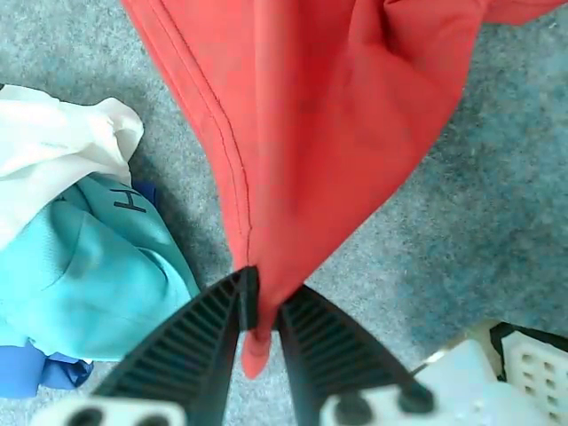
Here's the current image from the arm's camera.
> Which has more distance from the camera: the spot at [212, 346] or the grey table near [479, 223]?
grey table near [479, 223]
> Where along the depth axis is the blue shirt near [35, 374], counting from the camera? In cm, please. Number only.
24.1
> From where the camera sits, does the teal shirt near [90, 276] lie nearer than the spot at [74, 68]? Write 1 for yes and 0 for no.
1
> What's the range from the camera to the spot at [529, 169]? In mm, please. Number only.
199
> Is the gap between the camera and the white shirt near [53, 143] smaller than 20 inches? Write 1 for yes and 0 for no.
1
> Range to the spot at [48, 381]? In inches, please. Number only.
10.2
